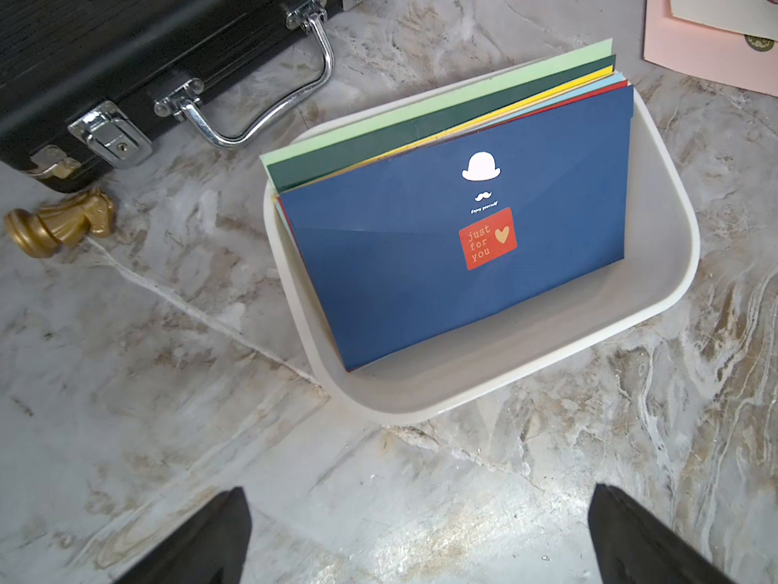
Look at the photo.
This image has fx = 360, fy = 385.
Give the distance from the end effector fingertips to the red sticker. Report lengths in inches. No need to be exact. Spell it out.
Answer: six inches
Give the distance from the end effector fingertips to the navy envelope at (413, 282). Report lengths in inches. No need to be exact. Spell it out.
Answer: five inches
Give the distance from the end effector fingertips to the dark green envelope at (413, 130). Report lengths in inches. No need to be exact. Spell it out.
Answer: seven inches
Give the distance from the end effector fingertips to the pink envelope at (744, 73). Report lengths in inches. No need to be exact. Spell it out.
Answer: eighteen inches
